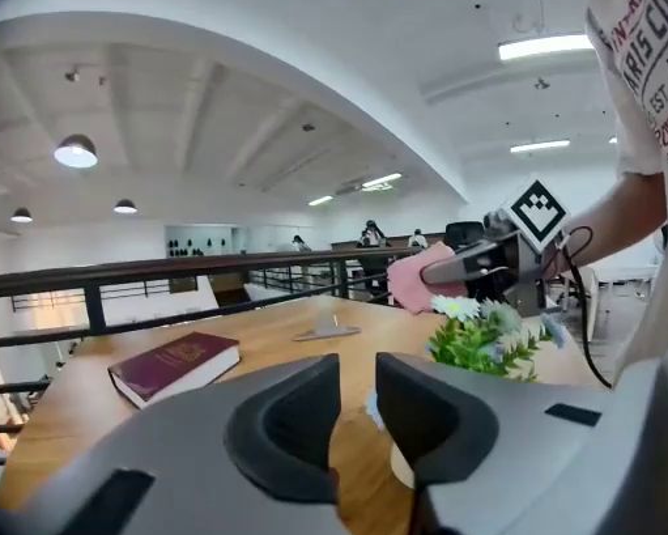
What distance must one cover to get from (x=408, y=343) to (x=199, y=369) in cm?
41.0

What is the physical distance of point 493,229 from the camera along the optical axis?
19.9cm

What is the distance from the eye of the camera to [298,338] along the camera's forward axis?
48.9 centimetres

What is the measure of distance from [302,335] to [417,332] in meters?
0.295

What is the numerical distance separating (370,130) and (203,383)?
1.971m

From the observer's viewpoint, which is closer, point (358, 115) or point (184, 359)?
point (184, 359)

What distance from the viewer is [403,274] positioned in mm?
259

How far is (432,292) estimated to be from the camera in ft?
0.774

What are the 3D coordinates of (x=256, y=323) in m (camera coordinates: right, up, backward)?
(-0.246, -0.178, -0.608)

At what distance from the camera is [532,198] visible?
0.142m

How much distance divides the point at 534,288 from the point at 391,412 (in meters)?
0.214

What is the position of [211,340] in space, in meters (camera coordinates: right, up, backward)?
(-0.258, -0.153, -0.376)

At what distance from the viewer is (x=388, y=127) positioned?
5.064ft

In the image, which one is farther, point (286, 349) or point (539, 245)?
point (286, 349)

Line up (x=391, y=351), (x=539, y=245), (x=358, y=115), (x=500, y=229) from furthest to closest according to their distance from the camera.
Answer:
(x=358, y=115) > (x=391, y=351) > (x=500, y=229) > (x=539, y=245)

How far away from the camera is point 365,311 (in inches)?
26.99

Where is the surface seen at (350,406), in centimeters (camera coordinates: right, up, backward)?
(1.9, -19.5, -24.7)

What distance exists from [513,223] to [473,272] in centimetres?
7.3

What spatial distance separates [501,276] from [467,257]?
0.052 meters

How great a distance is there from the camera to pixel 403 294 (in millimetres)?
252

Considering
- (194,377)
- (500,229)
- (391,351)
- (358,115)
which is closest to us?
(500,229)

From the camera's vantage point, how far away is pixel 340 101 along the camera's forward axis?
1.159 metres

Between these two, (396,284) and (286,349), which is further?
(286,349)
